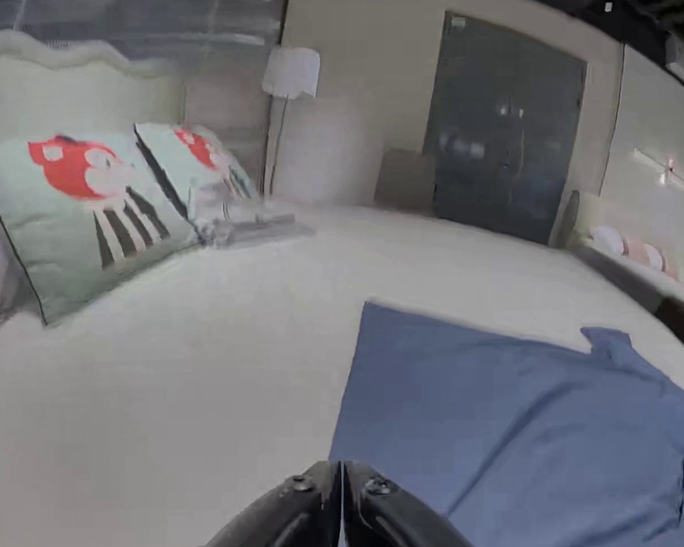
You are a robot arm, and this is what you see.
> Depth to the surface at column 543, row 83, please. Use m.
2.309
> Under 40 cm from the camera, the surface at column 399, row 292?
Nope.
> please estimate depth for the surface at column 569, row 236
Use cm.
260.5
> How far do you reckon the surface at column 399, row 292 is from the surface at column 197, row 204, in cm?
56.6
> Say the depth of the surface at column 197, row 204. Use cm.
78.5
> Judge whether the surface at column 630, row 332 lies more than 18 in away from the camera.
Yep.
